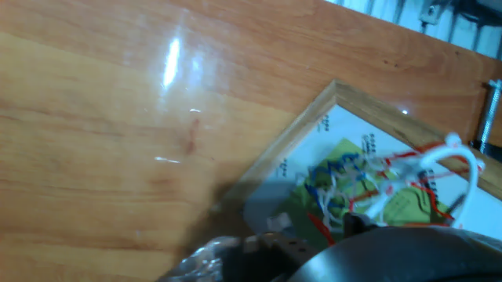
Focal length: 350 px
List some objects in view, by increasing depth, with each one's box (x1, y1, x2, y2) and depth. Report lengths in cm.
- white plastic hook: [420, 133, 485, 227], 24.1 cm
- wooden framed board: [215, 80, 502, 213], 41.2 cm

